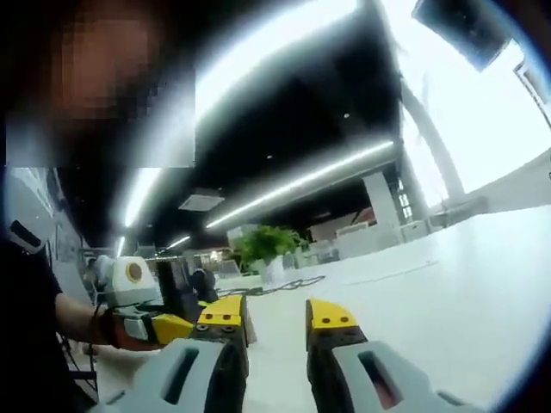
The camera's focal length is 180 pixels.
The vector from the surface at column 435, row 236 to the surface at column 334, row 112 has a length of 2.5m.
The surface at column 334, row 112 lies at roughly 2.5m from the camera.
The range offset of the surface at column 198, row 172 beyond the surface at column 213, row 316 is 3.0m.
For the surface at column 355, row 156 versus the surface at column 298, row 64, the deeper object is the surface at column 355, row 156.
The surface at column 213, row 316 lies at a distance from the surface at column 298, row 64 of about 2.3m.
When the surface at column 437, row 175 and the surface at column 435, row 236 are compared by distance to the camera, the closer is the surface at column 435, row 236.
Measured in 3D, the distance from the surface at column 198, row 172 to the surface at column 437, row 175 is 4.1m.
